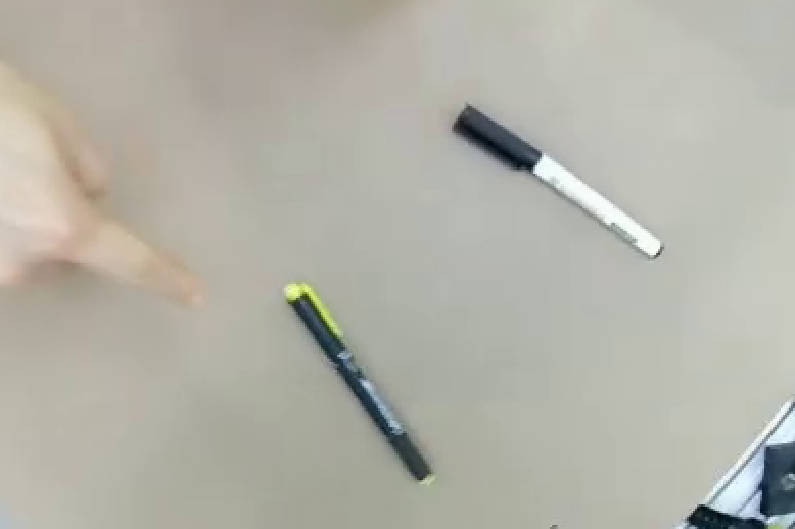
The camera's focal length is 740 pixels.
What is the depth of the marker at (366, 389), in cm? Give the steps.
Actual span ≈ 13.5 cm
Endpoints: (292, 284), (432, 481)
Apparent span = √((432 - 292)² + (481 - 284)²) = 242 px
Distance from the camera = focal length · actual span / apparent span = 740 · 13.5 / 242 = 41.3 cm
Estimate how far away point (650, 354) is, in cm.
39.5
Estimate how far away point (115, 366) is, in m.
0.42
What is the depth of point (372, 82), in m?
0.39
